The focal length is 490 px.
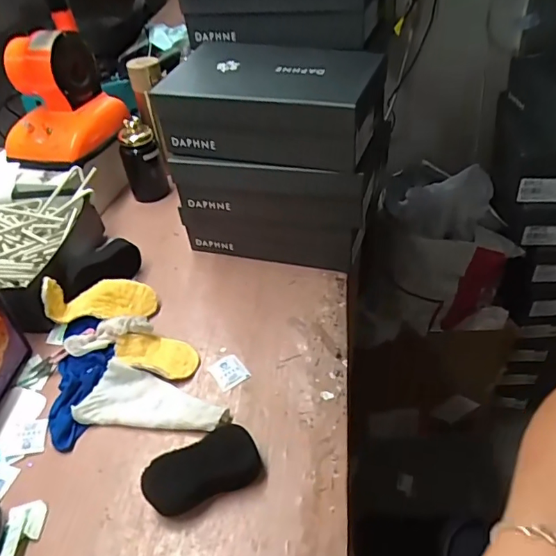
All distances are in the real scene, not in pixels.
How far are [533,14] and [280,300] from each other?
2.685 ft

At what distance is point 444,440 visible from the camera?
1.226 metres

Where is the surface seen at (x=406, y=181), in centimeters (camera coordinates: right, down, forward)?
(31.8, -23.9, 122.1)

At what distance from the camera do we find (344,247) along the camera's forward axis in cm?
75.3

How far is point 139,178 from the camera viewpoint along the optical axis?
0.981m

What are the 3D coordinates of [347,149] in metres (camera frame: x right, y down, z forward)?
(0.086, -0.159, 0.610)

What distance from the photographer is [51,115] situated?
900mm

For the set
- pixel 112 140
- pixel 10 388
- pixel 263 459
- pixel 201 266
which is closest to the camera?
pixel 263 459

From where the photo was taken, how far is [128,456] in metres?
0.599

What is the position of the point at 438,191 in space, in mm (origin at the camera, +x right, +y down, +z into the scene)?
(343, -185, 1052)

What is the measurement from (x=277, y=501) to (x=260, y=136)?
0.458m

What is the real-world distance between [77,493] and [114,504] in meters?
0.047

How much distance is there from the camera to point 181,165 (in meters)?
0.741

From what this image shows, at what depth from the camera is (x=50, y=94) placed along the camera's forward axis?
908 millimetres

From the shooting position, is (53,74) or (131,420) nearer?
(131,420)

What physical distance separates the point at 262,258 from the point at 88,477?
1.374 ft

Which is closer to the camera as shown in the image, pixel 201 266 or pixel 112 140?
pixel 201 266

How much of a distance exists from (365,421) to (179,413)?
2.343 feet

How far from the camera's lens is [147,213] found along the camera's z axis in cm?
98.7

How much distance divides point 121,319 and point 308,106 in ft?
1.272

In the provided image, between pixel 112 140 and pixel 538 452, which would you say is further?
pixel 112 140

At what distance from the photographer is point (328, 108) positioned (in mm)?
601

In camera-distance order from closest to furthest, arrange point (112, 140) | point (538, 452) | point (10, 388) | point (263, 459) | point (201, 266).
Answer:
point (538, 452) → point (263, 459) → point (10, 388) → point (201, 266) → point (112, 140)
